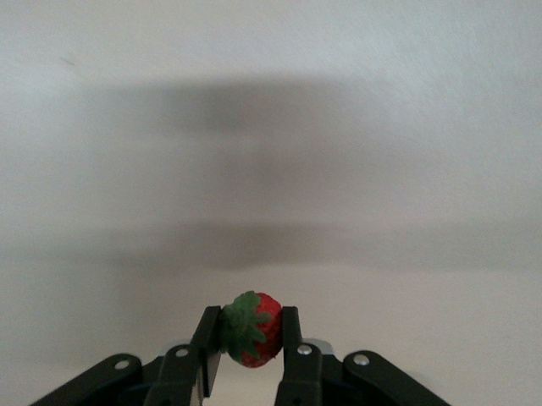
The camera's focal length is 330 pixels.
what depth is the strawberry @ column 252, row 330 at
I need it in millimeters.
138 mm
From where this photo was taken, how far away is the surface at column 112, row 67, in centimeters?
21.4 cm
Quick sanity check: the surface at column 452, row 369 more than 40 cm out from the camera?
no
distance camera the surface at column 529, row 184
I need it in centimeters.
21.0 cm
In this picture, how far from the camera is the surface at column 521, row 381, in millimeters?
265 mm
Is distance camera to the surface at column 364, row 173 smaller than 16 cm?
no
